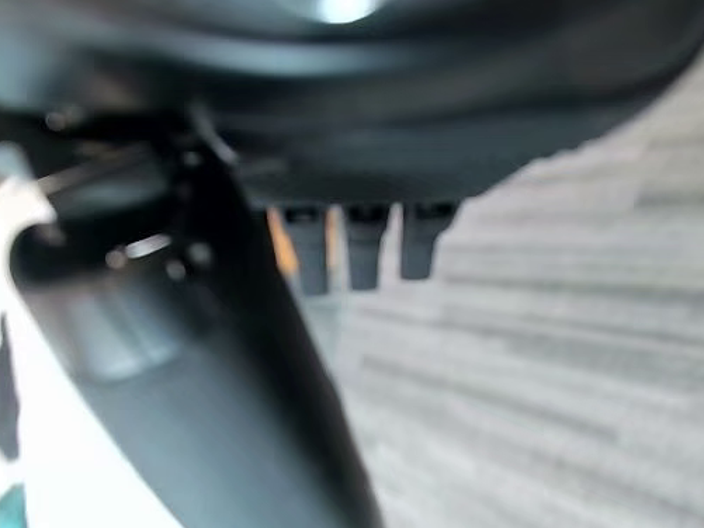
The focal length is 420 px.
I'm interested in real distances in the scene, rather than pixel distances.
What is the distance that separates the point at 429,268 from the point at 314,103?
0.309 ft

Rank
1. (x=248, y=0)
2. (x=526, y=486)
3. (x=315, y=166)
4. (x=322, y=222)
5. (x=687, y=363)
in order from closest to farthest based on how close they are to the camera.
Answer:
1. (x=248, y=0)
2. (x=315, y=166)
3. (x=322, y=222)
4. (x=687, y=363)
5. (x=526, y=486)

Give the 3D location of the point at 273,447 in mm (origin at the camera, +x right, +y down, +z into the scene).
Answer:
(-14, 32, 71)

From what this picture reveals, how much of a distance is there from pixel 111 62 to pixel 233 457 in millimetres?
59

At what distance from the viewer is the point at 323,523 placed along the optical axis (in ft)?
0.26

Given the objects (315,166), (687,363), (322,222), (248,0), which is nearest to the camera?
(248,0)

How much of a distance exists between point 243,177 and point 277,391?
0.04m

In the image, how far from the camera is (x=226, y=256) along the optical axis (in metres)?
0.07

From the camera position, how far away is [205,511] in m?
0.08

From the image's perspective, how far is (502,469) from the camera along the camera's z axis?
0.83 metres

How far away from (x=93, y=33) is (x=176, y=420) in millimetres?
53

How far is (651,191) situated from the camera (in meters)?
0.62

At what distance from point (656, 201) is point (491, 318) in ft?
1.15

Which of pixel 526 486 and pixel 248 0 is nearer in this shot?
pixel 248 0

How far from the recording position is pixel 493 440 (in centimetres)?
84.9

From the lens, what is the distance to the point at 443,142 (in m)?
0.06

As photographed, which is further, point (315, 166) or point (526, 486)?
point (526, 486)

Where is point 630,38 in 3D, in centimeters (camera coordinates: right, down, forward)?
(3.1, -2.5, 4.9)

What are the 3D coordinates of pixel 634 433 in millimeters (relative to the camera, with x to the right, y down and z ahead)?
(442, 265, 633)

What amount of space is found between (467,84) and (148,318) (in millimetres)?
51

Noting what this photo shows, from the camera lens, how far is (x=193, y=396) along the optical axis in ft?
0.21

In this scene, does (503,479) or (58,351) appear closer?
(58,351)

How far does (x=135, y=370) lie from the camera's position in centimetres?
6.2
